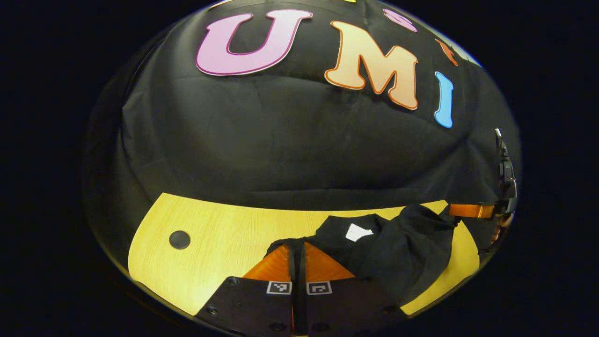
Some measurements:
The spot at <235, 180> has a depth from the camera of 40.3 centimetres.
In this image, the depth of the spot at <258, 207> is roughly 46.2 centimetres.
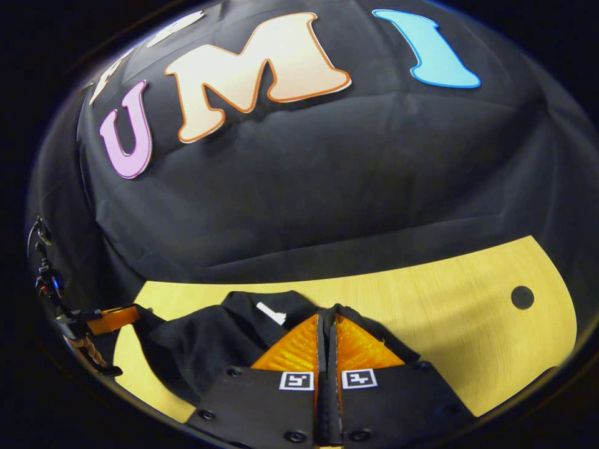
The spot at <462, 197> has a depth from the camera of 37.0 centimetres.
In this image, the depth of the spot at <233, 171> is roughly 40.1 centimetres.
